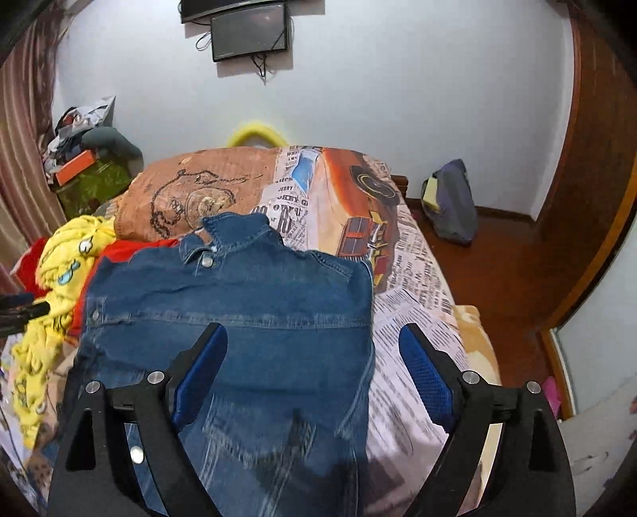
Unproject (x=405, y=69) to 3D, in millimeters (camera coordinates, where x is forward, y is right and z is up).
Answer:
(909, 489, 1015)

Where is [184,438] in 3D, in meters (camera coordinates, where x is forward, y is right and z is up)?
(0.180, -0.131, -0.179)

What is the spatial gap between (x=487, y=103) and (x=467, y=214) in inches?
28.48

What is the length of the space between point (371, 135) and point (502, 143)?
913mm

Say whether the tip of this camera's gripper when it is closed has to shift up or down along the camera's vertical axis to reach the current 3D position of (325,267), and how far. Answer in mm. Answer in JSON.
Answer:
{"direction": "up", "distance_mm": 33}

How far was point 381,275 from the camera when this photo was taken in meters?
0.40

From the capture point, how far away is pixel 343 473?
16.4 centimetres

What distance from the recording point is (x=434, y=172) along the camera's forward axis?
1.27 metres

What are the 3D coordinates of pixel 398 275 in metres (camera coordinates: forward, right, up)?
(0.398, 0.148, -0.019)

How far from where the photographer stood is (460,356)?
261 millimetres

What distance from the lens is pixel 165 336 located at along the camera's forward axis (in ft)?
0.89

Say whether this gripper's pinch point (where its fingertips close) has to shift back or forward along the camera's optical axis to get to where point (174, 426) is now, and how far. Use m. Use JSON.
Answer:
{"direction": "back", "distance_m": 0.078}

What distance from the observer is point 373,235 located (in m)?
0.48

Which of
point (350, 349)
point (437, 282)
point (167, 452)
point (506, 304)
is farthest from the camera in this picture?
point (506, 304)

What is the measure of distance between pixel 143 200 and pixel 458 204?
1.42 metres

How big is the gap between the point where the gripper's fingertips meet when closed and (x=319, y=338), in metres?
0.14

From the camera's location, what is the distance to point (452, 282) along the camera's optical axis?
106.2 centimetres

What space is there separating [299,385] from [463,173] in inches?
55.86

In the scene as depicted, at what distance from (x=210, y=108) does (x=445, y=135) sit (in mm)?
1373

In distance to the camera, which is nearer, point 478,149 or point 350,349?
point 350,349

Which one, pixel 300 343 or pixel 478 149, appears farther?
pixel 478 149

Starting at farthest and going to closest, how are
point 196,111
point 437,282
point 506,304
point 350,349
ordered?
1. point 196,111
2. point 506,304
3. point 437,282
4. point 350,349

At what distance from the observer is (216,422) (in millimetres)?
202

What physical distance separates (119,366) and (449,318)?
0.47 m

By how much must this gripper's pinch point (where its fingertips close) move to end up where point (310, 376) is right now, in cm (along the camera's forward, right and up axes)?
(11.1, -0.1, -8.1)

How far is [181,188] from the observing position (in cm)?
54.0

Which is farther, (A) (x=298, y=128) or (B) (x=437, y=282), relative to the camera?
(A) (x=298, y=128)
